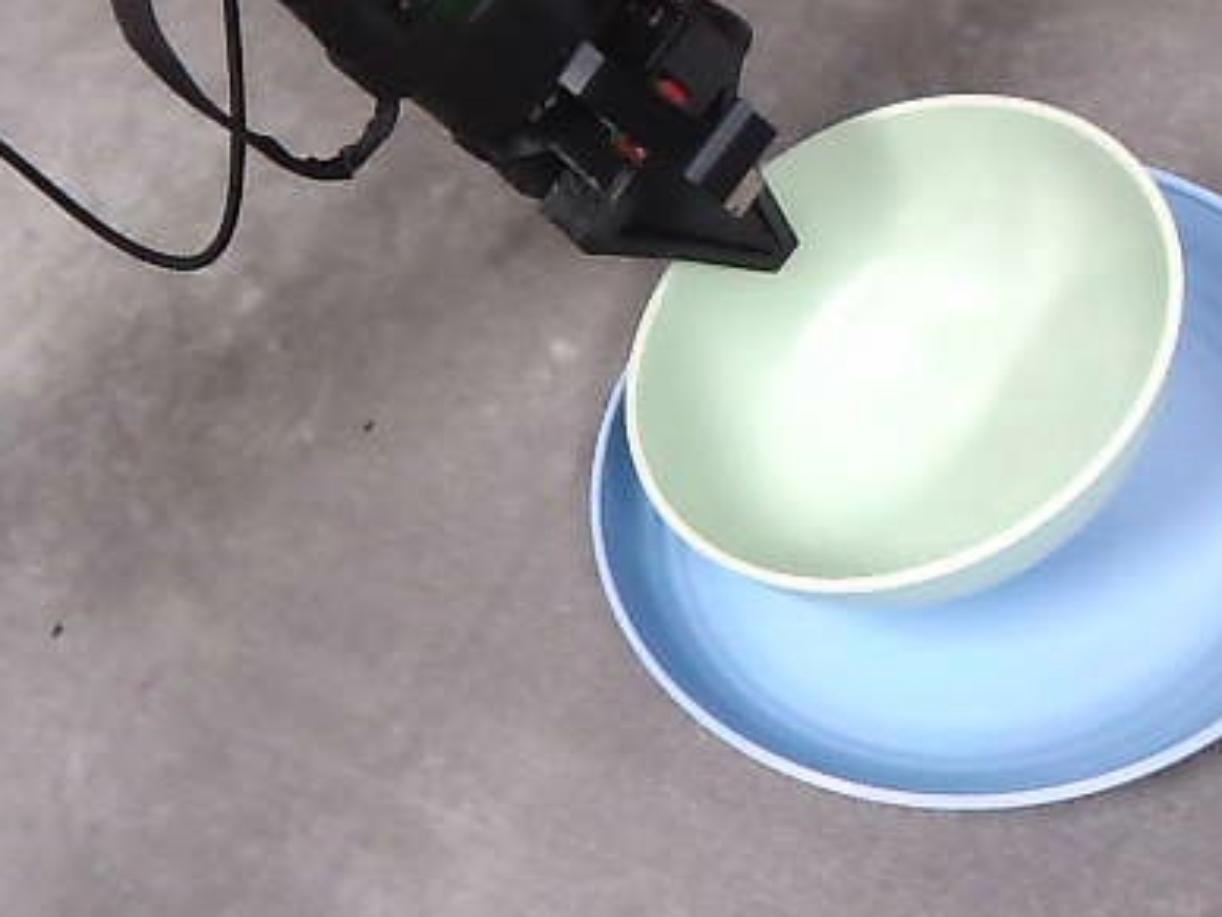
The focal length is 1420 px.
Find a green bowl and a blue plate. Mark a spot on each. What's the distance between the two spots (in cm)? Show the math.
Green bowl: pixel (892, 417), depth ≈ 39.5 cm
Blue plate: pixel (1088, 675), depth ≈ 36.1 cm
Gap across the image ≈ 8.3 cm
Depth gap = 39.5 − 36.1 = 3.4 cm
Straight-line distance = √(gap across the image² + depth gap²) = √(8.3² + 3.4²) = 9.0 cm
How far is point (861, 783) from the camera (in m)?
0.35
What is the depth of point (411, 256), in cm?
49.2
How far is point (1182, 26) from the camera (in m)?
0.45
